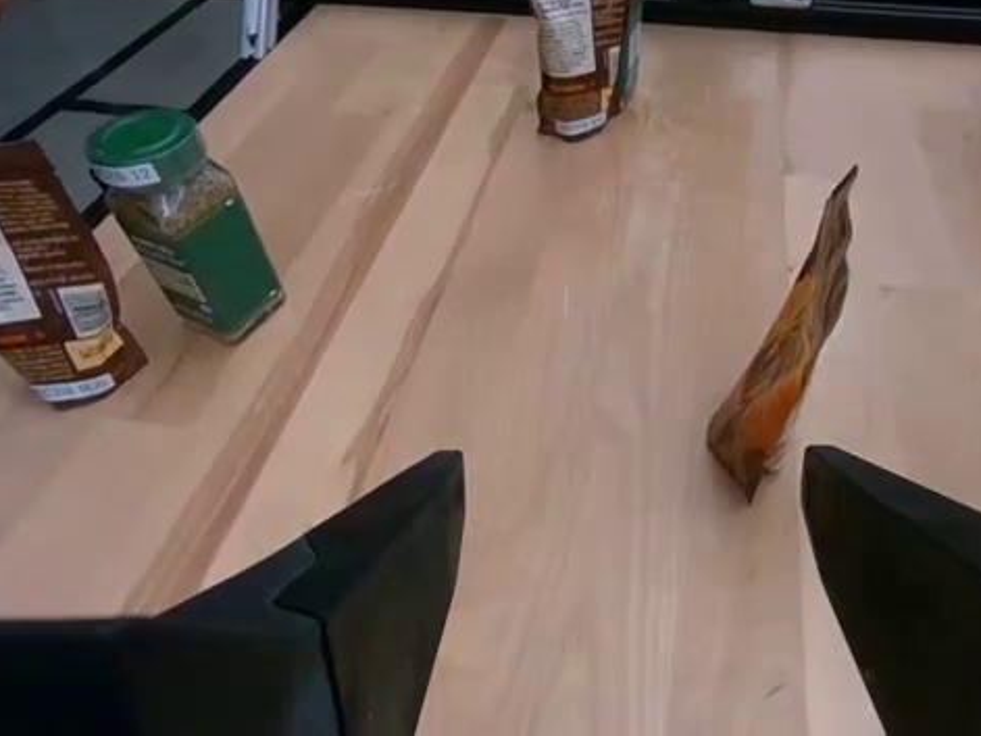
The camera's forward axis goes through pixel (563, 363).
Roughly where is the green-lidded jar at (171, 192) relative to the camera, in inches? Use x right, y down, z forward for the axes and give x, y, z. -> -6.6, -2.9, 11.2
